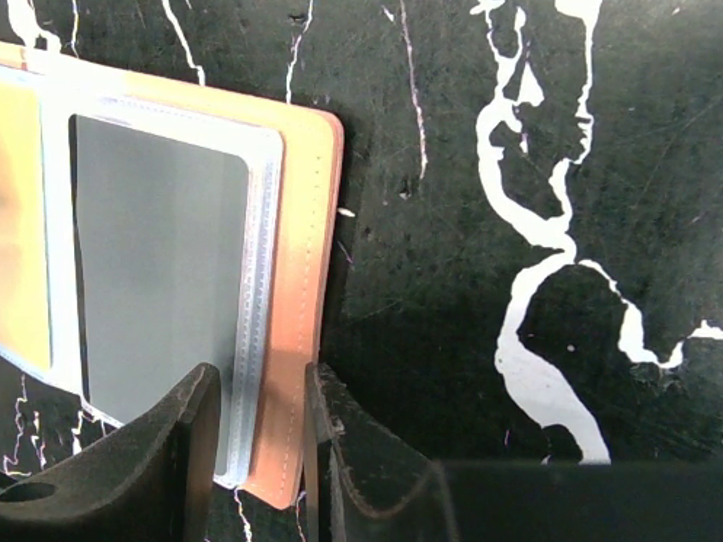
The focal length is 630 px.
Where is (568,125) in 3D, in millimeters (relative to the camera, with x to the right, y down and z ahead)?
(34, -24, 112)

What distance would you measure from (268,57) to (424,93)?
0.036 meters

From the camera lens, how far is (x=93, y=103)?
15.2 cm

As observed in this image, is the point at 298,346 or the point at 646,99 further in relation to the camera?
the point at 298,346

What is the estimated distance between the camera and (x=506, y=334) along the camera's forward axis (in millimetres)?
127

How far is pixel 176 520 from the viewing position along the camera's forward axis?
8.9cm

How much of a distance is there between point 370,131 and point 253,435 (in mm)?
82

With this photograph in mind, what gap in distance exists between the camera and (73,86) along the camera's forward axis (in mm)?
155

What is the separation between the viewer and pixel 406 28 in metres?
0.120

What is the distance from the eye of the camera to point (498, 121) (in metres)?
0.117

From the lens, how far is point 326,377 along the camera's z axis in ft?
0.422

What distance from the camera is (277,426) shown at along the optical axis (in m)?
0.157

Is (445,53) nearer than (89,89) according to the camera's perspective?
Yes

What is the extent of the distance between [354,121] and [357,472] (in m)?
0.075

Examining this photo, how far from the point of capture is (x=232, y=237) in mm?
144

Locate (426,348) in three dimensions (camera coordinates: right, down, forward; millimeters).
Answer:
(14, 17, 136)

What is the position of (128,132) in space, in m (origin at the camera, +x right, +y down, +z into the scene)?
(-0.057, -0.034, 0.149)

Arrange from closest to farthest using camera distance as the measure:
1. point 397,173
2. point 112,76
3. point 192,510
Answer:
1. point 192,510
2. point 397,173
3. point 112,76

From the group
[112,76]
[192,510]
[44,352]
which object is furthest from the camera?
[44,352]

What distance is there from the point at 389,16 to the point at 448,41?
0.50 inches

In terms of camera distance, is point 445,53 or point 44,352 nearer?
point 445,53

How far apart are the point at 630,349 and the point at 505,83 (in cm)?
5.2

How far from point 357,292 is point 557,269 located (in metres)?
0.042
